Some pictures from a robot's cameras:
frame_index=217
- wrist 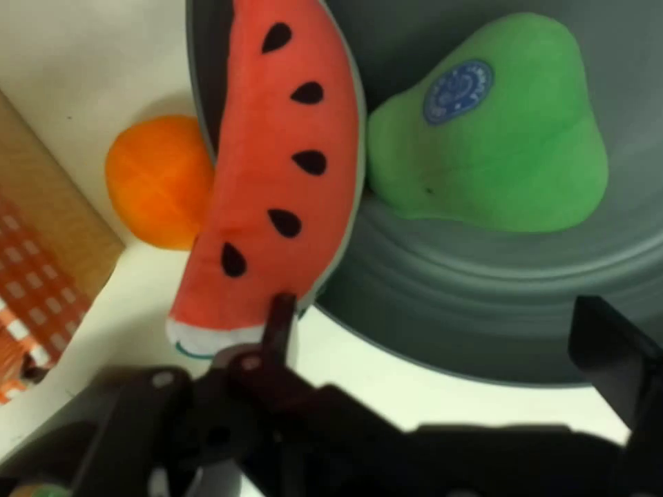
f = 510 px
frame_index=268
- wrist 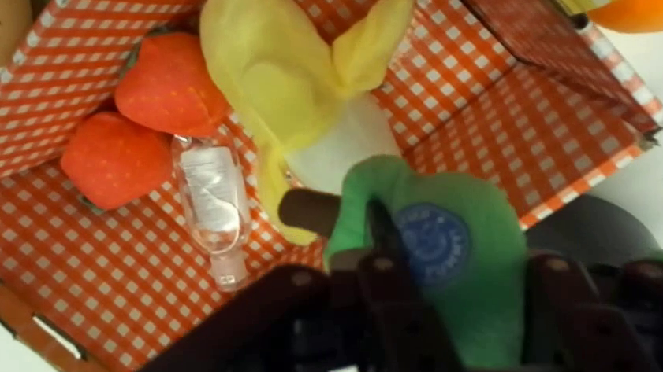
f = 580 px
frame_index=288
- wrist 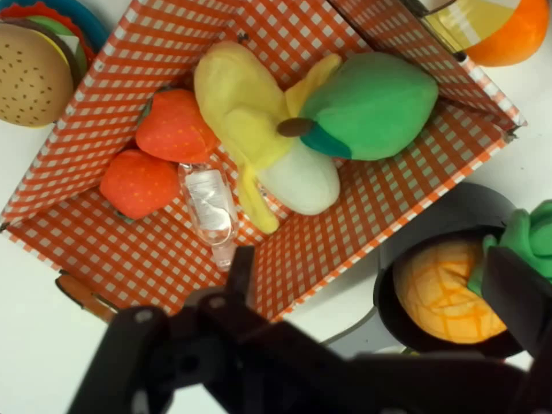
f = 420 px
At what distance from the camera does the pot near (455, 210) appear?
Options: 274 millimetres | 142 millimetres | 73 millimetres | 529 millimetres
274 millimetres
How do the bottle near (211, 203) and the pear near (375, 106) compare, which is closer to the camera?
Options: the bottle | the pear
the pear
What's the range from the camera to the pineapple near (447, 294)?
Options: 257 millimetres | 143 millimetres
257 millimetres
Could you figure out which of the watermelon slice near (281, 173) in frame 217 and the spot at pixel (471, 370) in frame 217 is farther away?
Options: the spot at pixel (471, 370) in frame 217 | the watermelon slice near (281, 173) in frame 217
the spot at pixel (471, 370) in frame 217
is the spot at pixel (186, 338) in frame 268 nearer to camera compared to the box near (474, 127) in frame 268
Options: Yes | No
Yes
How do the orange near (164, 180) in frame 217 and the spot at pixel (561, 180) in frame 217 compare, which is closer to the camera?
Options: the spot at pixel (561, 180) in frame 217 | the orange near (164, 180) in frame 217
the spot at pixel (561, 180) in frame 217
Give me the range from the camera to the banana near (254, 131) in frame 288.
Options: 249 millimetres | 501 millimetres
249 millimetres
